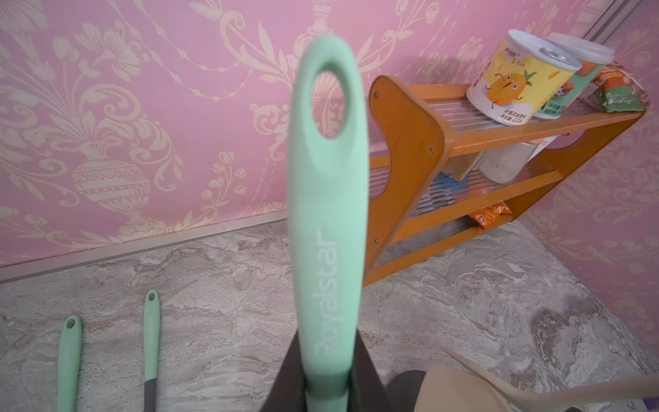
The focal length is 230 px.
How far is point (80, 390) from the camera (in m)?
0.270
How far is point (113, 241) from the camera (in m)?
0.394
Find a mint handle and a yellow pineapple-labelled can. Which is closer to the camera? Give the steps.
Mint handle: at (72, 331), depth ~ 29.4 cm
Yellow pineapple-labelled can: at (529, 67), depth ~ 21.9 cm
Depths: 21.9 < 29.4
Closer: yellow pineapple-labelled can
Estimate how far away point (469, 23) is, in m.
0.353
